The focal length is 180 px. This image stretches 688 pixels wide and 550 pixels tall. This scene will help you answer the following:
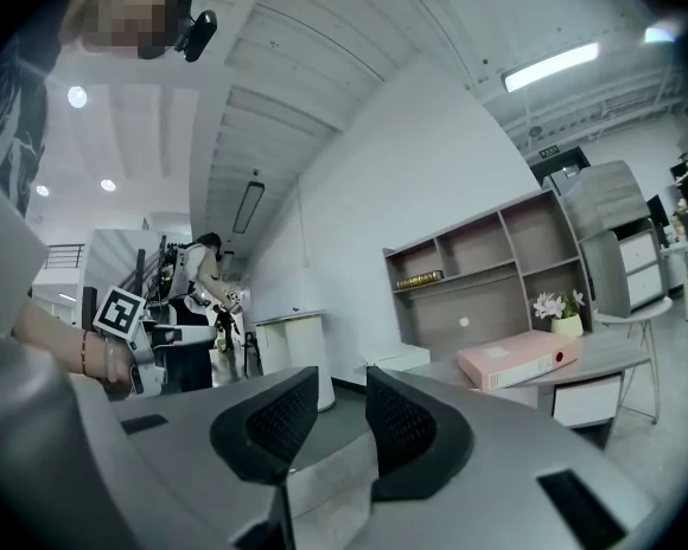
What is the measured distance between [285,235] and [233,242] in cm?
193.9

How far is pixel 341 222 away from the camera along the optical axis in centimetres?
156.7

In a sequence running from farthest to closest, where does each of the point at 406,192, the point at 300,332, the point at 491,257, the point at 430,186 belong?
the point at 300,332
the point at 406,192
the point at 430,186
the point at 491,257

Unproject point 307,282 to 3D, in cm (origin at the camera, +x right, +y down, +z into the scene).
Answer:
(-40.8, 8.7, 199.3)

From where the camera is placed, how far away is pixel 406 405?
6.8 cm

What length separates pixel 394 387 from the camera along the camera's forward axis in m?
0.080

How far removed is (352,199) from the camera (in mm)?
1457

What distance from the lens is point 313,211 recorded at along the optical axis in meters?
1.929

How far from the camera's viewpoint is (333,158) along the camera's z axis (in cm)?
168.0

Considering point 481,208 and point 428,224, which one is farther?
point 428,224

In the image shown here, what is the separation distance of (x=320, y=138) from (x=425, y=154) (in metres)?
1.408

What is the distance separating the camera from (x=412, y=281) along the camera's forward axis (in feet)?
2.842

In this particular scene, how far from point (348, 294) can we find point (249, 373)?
7.178 ft

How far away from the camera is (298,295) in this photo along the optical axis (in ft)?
7.119

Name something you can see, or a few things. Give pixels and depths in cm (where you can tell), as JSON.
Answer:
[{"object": "green file", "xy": [400, 359], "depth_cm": 64.8}, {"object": "pink file", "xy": [518, 359]}]

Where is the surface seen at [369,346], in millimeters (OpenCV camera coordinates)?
(193, 540, 1283)

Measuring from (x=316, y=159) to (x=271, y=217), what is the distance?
61.81 inches

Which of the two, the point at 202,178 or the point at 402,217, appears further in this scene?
the point at 202,178
